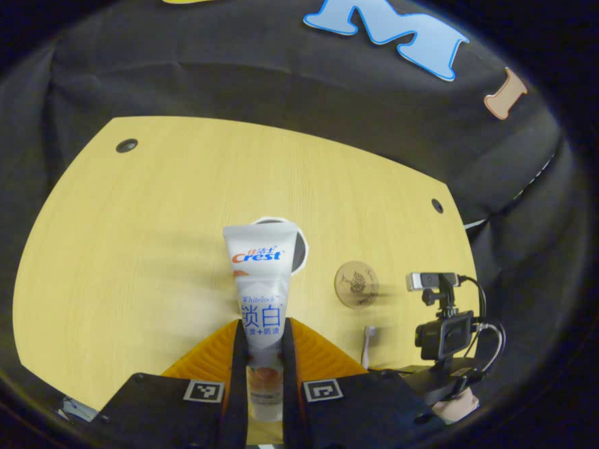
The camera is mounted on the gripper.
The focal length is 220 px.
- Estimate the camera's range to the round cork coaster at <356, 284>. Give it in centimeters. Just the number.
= 38.7
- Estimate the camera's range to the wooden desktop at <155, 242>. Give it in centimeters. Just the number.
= 31.4
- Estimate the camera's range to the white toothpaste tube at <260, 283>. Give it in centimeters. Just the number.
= 10.7
